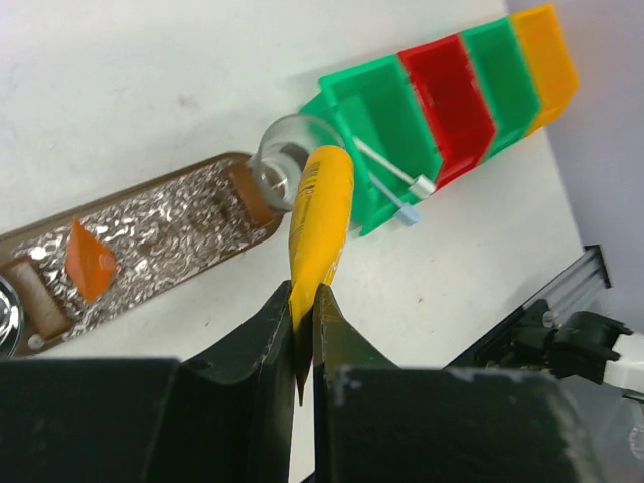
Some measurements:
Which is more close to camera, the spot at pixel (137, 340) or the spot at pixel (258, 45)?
the spot at pixel (137, 340)

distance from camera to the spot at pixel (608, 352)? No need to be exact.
about 50 cm

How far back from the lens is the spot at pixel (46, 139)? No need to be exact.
about 36 cm

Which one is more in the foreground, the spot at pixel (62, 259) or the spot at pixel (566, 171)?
the spot at pixel (62, 259)

